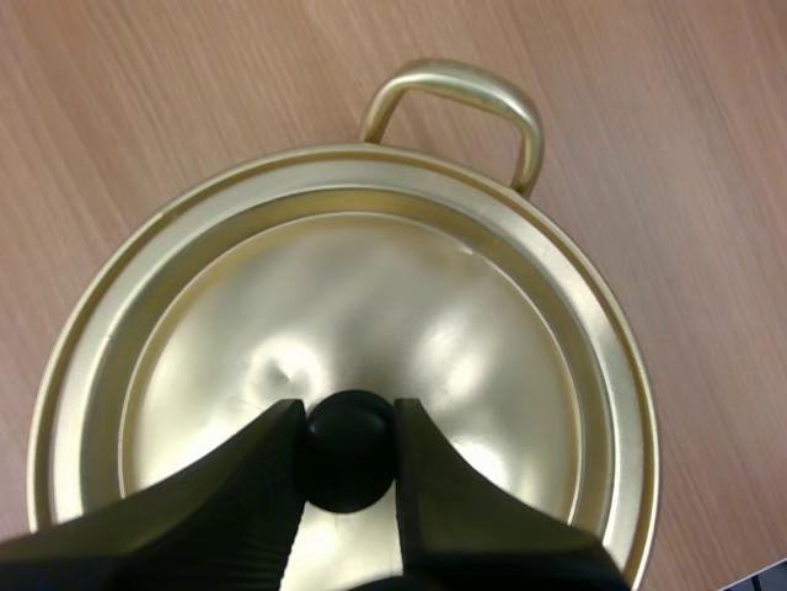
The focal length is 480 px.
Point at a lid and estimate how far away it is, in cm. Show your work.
Position in the image: (321, 271)
Edges: (95, 280), (630, 330)
Span in the image = sqrt((630 - 95)^2 + (330 - 280)^2) = 537 px
Actual span: about 16.0 cm
Distance from the camera = focal length * actual span / span in the image = 480 * 16.0 / 537 = 14.3 cm
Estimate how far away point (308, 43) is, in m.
0.22
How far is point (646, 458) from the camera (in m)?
0.14
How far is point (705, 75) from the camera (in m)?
0.22
